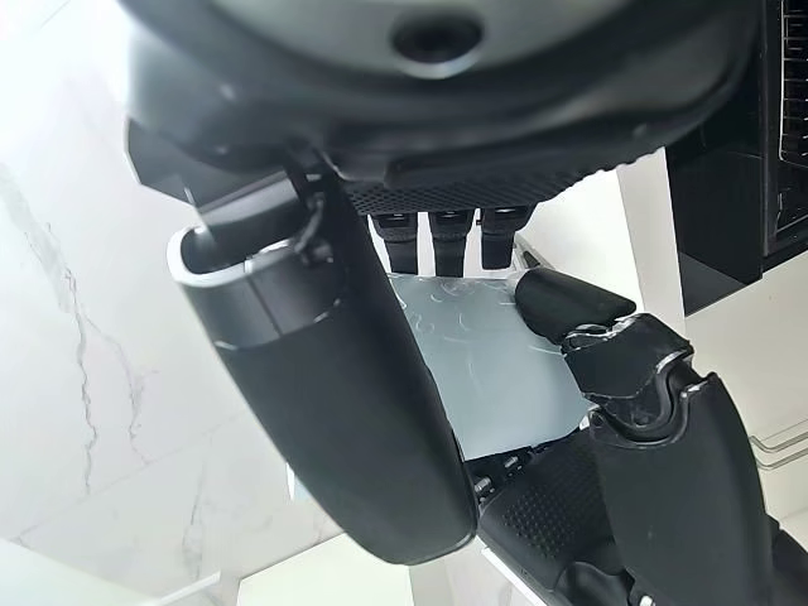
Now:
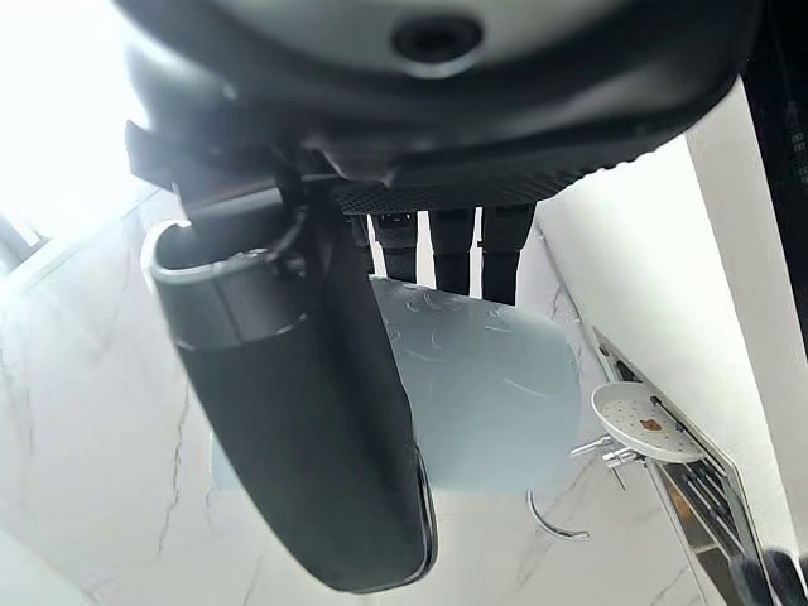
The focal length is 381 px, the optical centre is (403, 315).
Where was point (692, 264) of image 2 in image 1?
hidden
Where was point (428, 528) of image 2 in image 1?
on the gripper
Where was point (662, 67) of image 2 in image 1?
on the gripper
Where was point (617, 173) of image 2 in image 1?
hidden
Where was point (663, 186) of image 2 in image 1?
hidden
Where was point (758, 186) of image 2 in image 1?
hidden
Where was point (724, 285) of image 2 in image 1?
hidden
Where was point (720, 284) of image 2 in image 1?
hidden
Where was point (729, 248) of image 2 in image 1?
hidden
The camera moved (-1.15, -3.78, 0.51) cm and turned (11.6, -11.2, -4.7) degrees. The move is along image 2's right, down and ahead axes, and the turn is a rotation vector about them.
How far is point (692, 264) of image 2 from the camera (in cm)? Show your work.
Match in image 1: hidden, so can't triangulate
Depth by eye: about 27.9 cm
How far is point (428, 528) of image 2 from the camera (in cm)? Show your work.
Match in image 1: it moves with the camera, so can't triangulate
Depth by eye: about 9.6 cm
